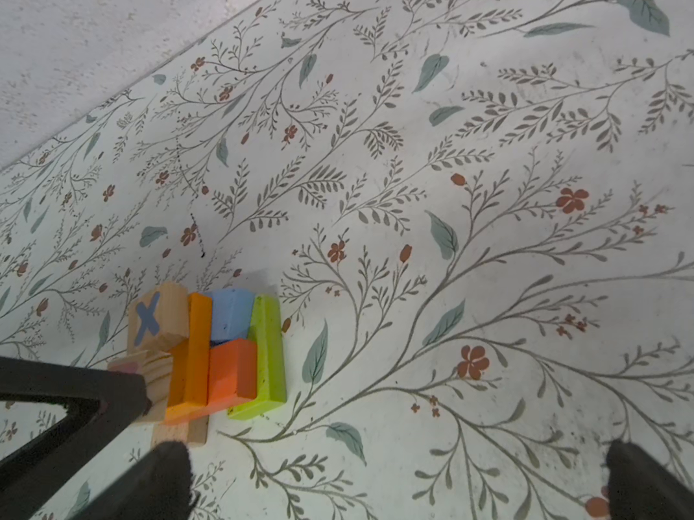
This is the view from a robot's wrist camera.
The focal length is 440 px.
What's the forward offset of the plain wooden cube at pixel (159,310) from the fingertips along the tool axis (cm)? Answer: That'd be 12.4cm.
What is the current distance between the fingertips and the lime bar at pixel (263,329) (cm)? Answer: Something like 17.5cm.
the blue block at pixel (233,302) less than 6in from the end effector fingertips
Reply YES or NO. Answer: NO.
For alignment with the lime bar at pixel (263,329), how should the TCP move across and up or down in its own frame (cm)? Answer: Move the gripper 7.6cm to the left and 7.8cm down.
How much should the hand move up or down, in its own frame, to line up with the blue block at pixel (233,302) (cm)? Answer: It's 6.4cm down.
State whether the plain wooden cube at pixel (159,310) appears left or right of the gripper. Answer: Going by the photo, left.
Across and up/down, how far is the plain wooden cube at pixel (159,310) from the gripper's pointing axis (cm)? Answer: Go 12.4cm to the left and 5.5cm down.
